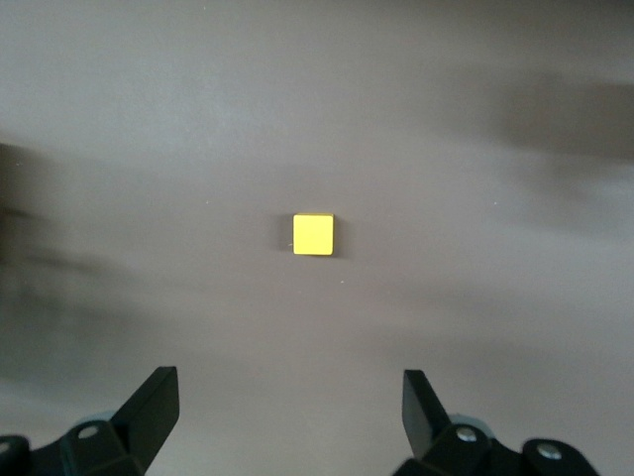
**Question:** Tell me the distance from the camera to the surface at (603, 319).
[A] 46 in [B] 21 in
**Answer:** B

**Question:** Tell me how far into the scene the surface at (485, 284) sits, measured from the camera.
[A] 10 in [B] 91 in [C] 21 in [D] 44 in
**Answer:** C

**Question:** distance camera the surface at (420, 141)
[A] 20 in [B] 28 in
**Answer:** A

**Question:** What's the camera's distance to the surface at (601, 398)?
[A] 10 in [B] 15 in [C] 32 in [D] 22 in
**Answer:** D

